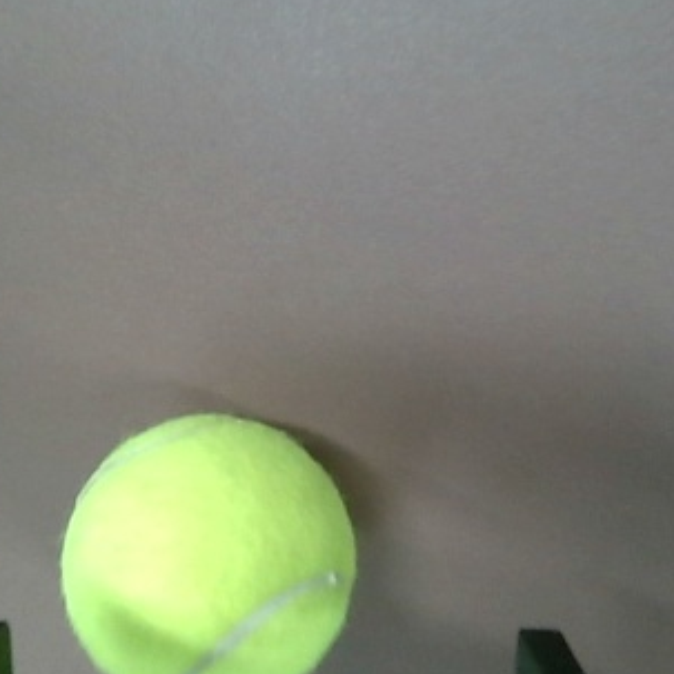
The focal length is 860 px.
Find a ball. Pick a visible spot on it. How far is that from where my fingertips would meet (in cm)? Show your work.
Where the fingertips would meet: at (271, 646), depth: about 16.4 cm
Ball: at (205, 563), depth: about 15.5 cm
Forward = object depth - fingertip depth = 15.5 - 16.4 = -0.9 cm
Right of the fingertips: about -1.1 cm
Down from the fingertips: about -1.8 cm
Distance = sqrt(forward^2 + right^2 + down^2) = sqrt((-0.9)^2 + (-1.1)^2 + (-1.8)^2) = 2.3 cm
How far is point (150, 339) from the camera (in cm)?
22.0
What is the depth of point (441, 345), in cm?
20.7
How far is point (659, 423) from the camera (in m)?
0.20
